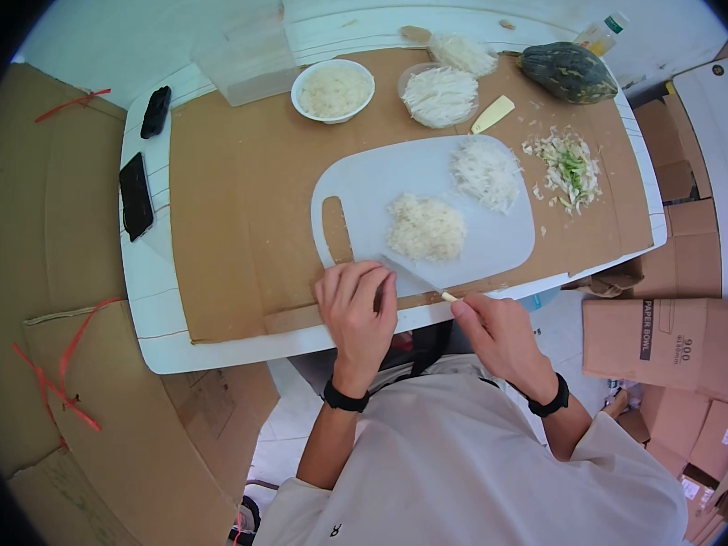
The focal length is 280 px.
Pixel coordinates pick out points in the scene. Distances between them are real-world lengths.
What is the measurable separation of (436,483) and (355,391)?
157 mm

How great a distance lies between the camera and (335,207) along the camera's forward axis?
0.368 m

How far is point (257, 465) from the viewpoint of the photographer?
1.091m

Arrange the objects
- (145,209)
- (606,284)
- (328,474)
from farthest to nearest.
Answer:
(606,284)
(145,209)
(328,474)

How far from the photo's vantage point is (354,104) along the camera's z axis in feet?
1.057

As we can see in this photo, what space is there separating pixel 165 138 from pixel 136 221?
0.510 ft

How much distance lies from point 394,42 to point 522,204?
351mm

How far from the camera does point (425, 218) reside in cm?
34.3

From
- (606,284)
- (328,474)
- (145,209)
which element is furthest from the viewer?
(606,284)

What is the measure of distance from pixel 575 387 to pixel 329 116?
156.7 centimetres

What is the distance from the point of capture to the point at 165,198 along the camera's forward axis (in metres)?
0.369

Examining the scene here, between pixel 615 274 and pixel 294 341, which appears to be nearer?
pixel 294 341

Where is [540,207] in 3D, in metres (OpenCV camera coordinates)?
(0.277, -0.105, 0.368)

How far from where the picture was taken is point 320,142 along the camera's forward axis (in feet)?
1.195

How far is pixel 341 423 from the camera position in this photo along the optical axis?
0.335 metres

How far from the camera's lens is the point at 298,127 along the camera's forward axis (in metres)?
0.361

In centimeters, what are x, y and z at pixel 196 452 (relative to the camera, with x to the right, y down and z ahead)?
(-35.0, 36.0, 40.4)

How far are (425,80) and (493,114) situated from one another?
13.1 centimetres

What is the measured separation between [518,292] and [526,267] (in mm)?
40

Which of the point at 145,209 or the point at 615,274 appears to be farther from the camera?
the point at 615,274

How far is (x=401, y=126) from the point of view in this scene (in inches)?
14.49

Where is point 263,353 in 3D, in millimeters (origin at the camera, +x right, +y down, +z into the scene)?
(-146, 115, 374)
